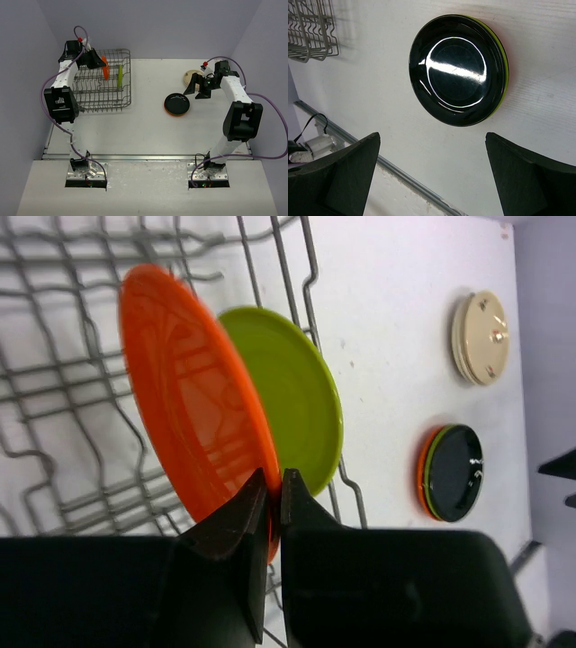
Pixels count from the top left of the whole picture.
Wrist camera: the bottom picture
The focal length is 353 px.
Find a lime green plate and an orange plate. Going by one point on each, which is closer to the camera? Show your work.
Lime green plate: at (297, 409), depth ~ 23.1 cm
Orange plate: at (189, 414), depth ~ 16.7 cm
Compare the depths: 16.7 < 23.1
Answer: orange plate
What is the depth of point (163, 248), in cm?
28.1
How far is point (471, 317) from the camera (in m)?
0.55
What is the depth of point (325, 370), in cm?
21.1
